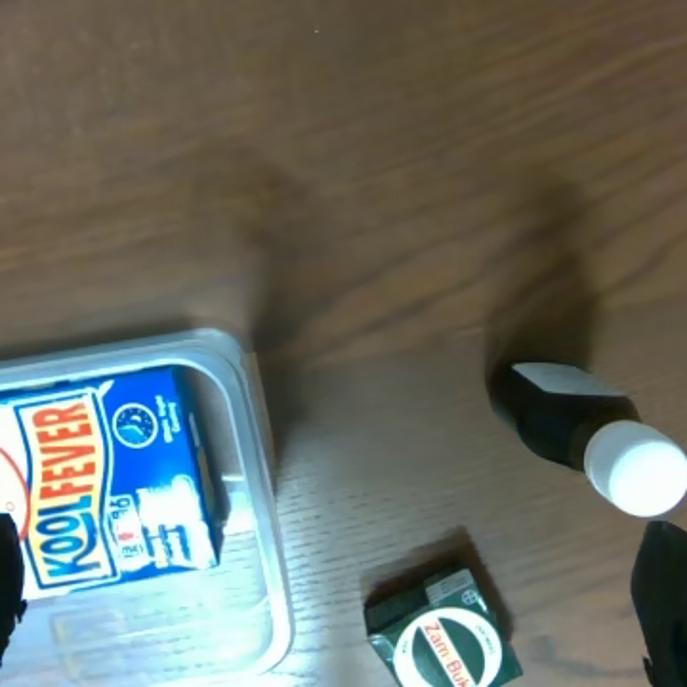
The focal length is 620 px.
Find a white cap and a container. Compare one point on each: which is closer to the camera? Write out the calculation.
White cap: pixel (634, 464), depth ≈ 21.0 cm
Container: pixel (189, 628), depth ≈ 34.2 cm
Comparison: 21.0 < 34.2
Answer: white cap
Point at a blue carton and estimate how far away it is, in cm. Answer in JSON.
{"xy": [71, 455], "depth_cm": 28.8}
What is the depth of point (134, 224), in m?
0.301
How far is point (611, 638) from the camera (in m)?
0.349
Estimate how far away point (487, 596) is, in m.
0.342
